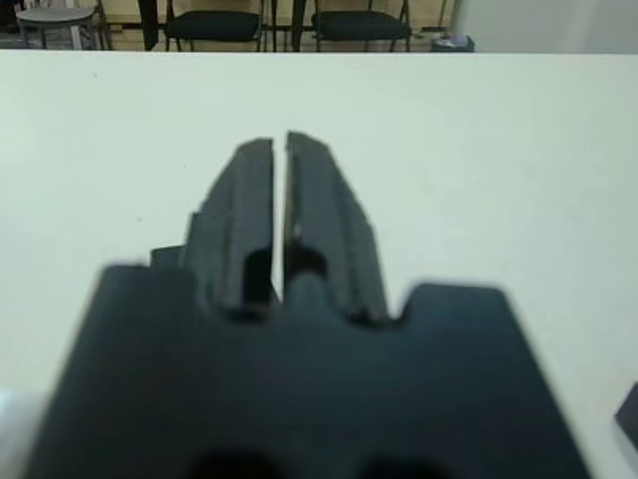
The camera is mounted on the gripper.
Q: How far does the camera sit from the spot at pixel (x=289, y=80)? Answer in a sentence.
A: The estimated depth of the spot at pixel (x=289, y=80) from the camera is 52.1 centimeters.
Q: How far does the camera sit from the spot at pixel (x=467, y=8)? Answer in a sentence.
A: The estimated depth of the spot at pixel (x=467, y=8) from the camera is 250.5 centimeters.
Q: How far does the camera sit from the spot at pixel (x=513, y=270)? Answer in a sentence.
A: The estimated depth of the spot at pixel (x=513, y=270) from the camera is 26.6 centimeters.
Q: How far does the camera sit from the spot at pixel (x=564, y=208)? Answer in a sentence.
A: The estimated depth of the spot at pixel (x=564, y=208) from the camera is 32.0 centimeters.
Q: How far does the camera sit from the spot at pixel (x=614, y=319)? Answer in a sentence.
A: The estimated depth of the spot at pixel (x=614, y=319) from the camera is 24.1 centimeters.
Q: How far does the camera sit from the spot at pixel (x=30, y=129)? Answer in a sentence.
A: The estimated depth of the spot at pixel (x=30, y=129) from the camera is 38.0 centimeters.
